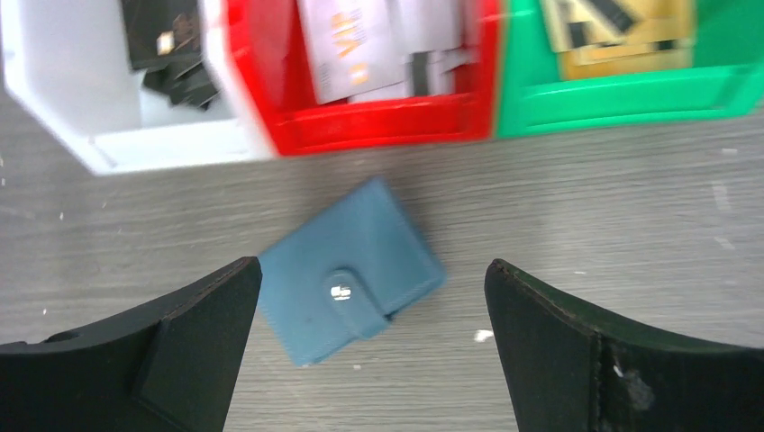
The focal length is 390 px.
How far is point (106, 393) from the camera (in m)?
0.067
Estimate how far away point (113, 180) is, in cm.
27.3
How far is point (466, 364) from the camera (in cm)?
23.9
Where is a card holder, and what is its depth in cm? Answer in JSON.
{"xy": [351, 269], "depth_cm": 22.4}
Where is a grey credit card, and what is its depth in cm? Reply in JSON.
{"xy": [357, 67], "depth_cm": 22.9}
